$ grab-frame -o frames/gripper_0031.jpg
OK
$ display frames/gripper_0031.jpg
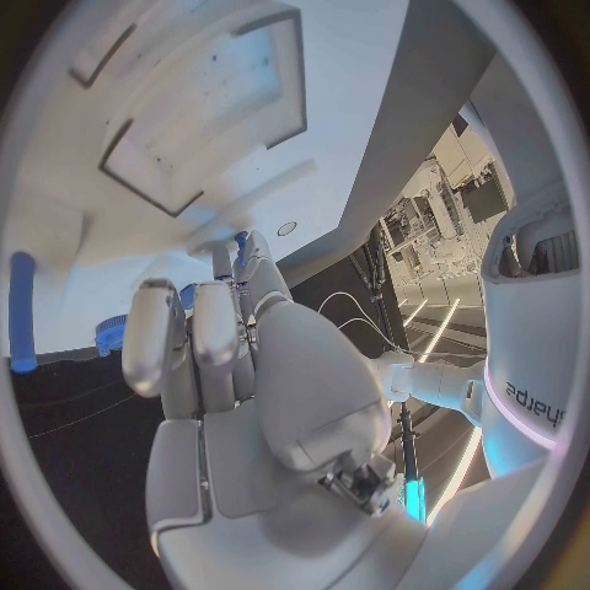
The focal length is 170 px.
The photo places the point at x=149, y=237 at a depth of 82 millimetres.
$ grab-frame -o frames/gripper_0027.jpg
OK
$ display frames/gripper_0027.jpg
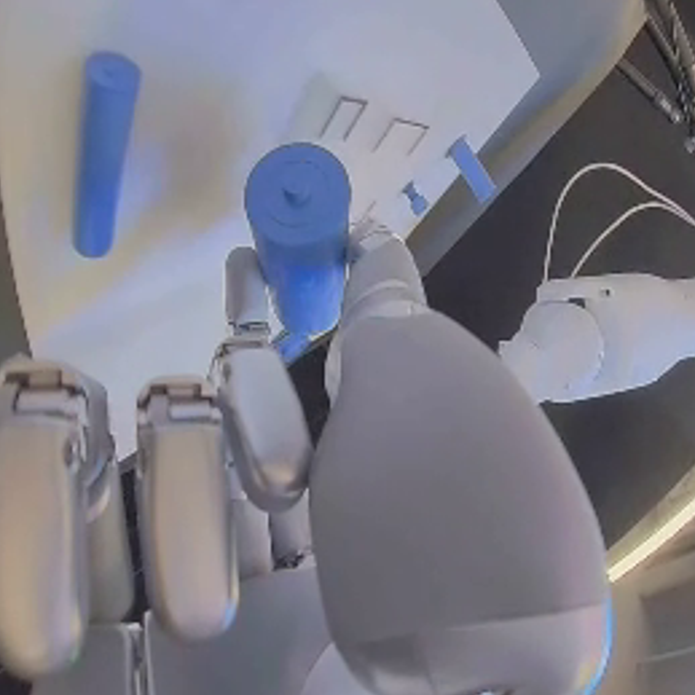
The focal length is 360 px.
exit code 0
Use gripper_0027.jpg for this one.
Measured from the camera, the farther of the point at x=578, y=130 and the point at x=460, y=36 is the point at x=578, y=130.
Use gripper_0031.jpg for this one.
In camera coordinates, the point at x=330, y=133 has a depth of 83 millimetres.
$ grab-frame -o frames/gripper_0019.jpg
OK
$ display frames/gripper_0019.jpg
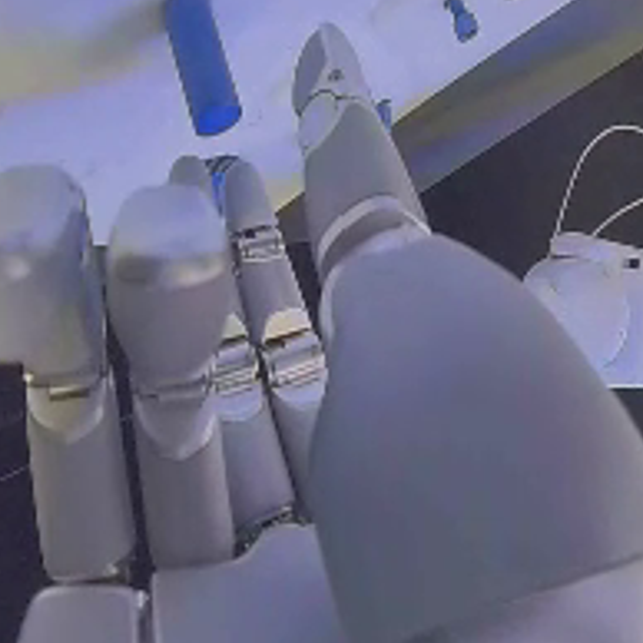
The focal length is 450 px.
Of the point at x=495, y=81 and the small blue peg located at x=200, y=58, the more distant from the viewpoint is the point at x=495, y=81.
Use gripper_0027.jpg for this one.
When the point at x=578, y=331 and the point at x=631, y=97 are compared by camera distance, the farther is the point at x=631, y=97.
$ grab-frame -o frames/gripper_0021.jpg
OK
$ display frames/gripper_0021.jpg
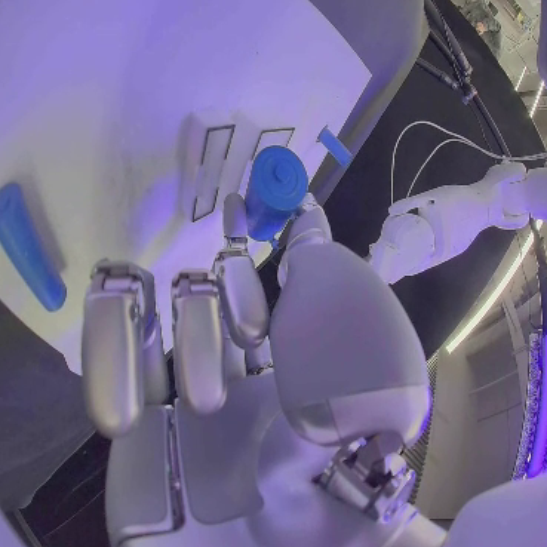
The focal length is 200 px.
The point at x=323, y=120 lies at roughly 200 millimetres from the camera.
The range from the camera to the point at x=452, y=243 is 268 millimetres.
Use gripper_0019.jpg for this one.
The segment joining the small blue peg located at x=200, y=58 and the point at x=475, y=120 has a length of 457 millimetres.
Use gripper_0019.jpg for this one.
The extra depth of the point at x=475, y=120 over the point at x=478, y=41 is 223 millimetres.
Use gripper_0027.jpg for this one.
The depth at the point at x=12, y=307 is 98 millimetres.
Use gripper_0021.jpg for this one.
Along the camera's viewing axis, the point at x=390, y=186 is 626 millimetres out.
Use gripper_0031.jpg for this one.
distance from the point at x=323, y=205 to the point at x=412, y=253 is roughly 3747 millimetres
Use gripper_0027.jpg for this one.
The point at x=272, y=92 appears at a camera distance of 118 millimetres.
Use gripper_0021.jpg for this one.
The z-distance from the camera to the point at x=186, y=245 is 156 millimetres.
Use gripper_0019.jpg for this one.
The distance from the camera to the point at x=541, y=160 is 681 millimetres.
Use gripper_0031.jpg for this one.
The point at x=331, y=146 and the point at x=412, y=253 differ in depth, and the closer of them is the point at x=331, y=146.
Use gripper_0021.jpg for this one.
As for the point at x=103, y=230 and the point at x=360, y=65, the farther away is the point at x=360, y=65.
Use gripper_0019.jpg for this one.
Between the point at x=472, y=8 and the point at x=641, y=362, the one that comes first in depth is the point at x=472, y=8.
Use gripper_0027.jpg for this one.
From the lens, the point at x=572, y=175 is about 630 millimetres away.
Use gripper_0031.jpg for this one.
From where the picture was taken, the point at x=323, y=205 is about 170 millimetres away.
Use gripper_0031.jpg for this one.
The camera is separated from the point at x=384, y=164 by 143 millimetres.
